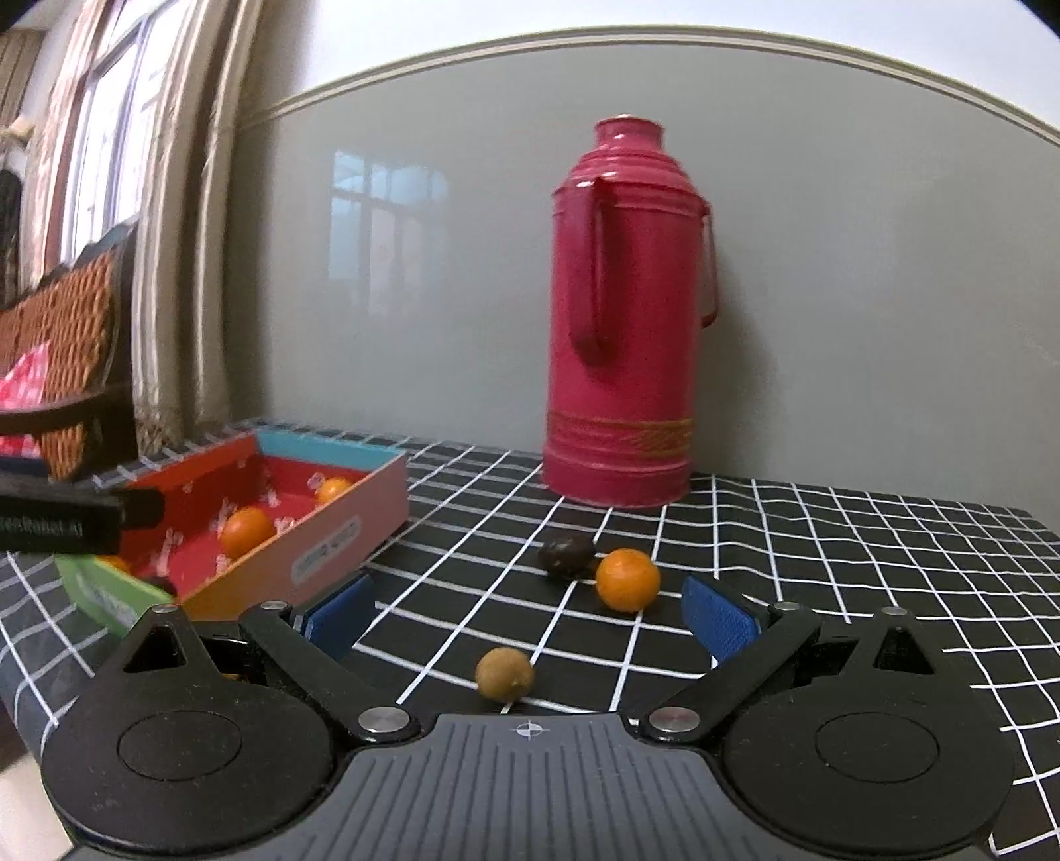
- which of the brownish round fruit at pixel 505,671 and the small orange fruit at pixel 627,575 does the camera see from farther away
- The small orange fruit is the farther one.
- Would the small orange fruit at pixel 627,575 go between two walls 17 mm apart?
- No.
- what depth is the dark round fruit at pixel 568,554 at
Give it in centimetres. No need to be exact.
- Estimated at 31 cm.
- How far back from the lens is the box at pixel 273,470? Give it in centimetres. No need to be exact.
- I'd estimate 41 cm.
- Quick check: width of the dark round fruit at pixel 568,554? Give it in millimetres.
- Roughly 36 mm.
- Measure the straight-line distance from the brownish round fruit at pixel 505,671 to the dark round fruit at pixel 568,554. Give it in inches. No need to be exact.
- Straight line: 5 in.
